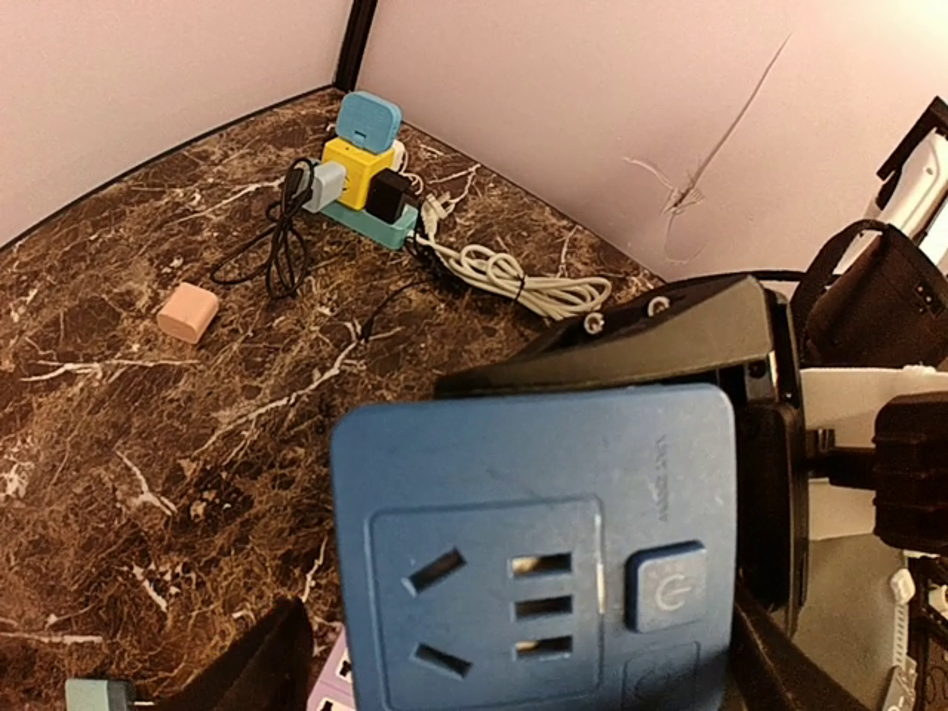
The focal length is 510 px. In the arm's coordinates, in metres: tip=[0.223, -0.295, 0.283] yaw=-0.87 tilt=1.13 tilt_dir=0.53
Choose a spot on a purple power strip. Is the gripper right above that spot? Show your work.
Purple power strip: pixel (341, 677)
Going straight down, the gripper lands at: (474, 626)
Offset right in the picture ≈ -0.027 m
Offset up in the picture ≈ -0.012 m
Picture right, in the arm's axes = (cos(yaw), sin(yaw)) = (cos(-0.87), sin(-0.87)) = (0.645, -0.764)
Picture up, in the arm's axes = (-sin(yaw), cos(yaw)) = (0.764, 0.645)
Move = offset right * picture right + offset up * picture up = -0.027 * (0.645, -0.764) + (-0.012) * (0.764, 0.645) = (-0.027, 0.013) m
Target = tip + move = (0.223, -0.295) + (-0.027, 0.013) = (0.196, -0.282) m
Distance to move = sqrt((-0.027)^2 + 0.013^2) = 0.030 m
Lined up (within 0.02 m)? 0.030 >= 0.02, so no
